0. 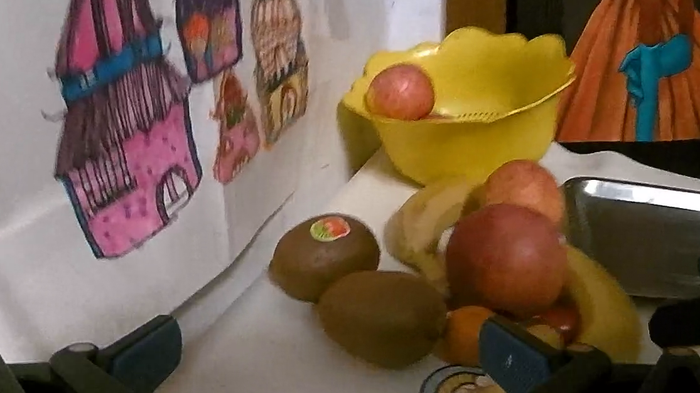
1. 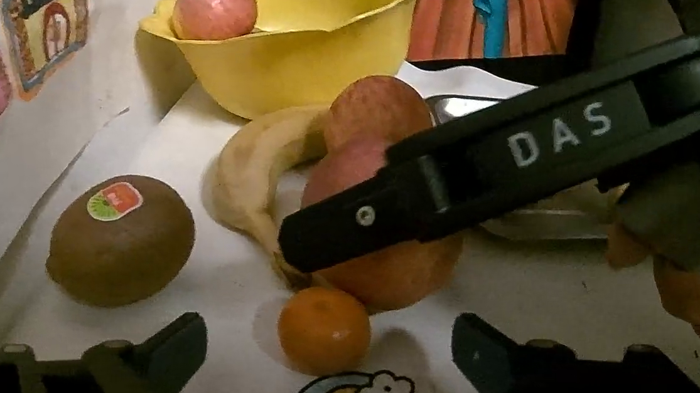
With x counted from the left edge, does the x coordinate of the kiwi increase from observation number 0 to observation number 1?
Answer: no
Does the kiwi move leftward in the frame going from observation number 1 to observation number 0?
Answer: no
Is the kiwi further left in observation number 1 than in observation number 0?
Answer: yes
